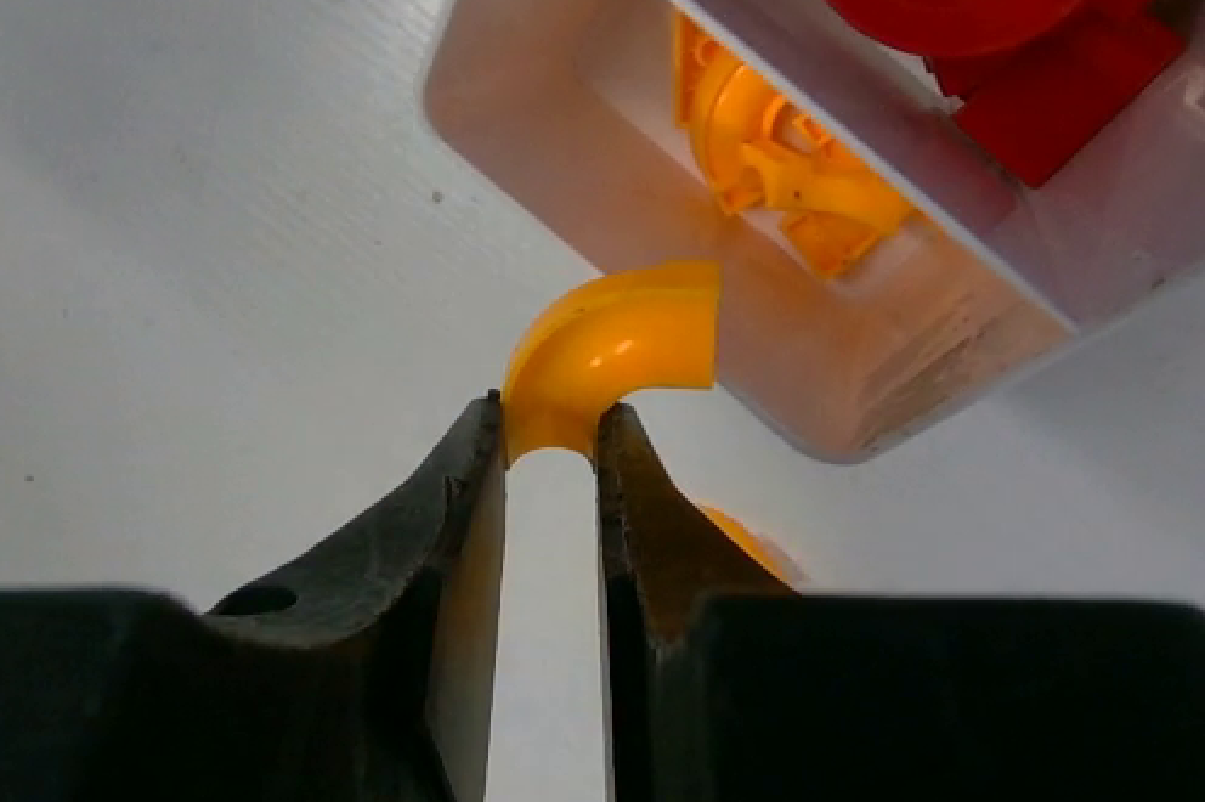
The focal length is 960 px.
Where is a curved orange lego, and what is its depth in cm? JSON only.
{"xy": [635, 331], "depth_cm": 13.5}
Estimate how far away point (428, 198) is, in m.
0.24
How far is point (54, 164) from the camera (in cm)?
27.8
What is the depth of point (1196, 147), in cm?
12.6
